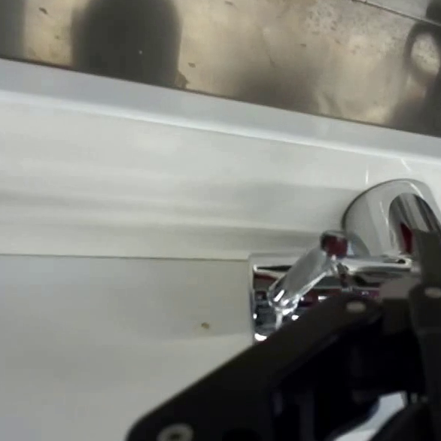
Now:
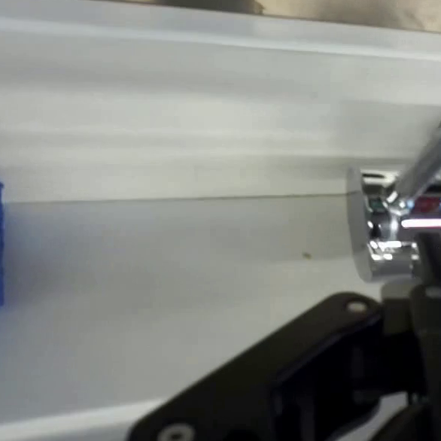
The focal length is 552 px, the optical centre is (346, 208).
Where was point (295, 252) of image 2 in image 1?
[194, 320]
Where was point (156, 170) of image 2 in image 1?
[55, 228]
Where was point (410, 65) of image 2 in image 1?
[326, 152]
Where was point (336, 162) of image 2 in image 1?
[246, 231]
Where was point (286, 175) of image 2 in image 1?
[193, 241]
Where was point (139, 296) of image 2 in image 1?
[21, 364]
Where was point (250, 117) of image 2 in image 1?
[163, 186]
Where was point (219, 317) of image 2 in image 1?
[106, 389]
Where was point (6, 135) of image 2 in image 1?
out of view
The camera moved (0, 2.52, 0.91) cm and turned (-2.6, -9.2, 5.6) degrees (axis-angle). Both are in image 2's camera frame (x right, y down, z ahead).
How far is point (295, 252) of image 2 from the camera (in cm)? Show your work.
In image 1: (194, 320)
Lens distortion: small
Without the rotation = (194, 320) rotated by (2.6, 9.2, -5.6) degrees = (297, 301)
Shift in y = 301 - 252 = 49 px
Pixels from centre = 301 - 208 = 93 px
Depth = (focal length * move down - pixels from centre * move ahead) / shift = (552 * 2.52 - 93 * 0.91) / 49 = (1391.04 - 84.63) / 49 = 1306.41 / 49 = 26.7 cm
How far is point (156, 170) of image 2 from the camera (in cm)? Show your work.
In image 1: (55, 228)
Lens distortion: small
Without the rotation = (55, 228) rotated by (2.6, 9.2, -5.6) degrees = (162, 225)
Shift in y = 225 - 170 = 55 px
Pixels from centre = 225 - 208 = 17 px
Depth = (focal length * move down - pixels from centre * move ahead) / shift = (552 * 2.52 - 17 * 0.91) / 55 = (1391.04 - 15.47) / 55 = 1375.57 / 55 = 25.0 cm
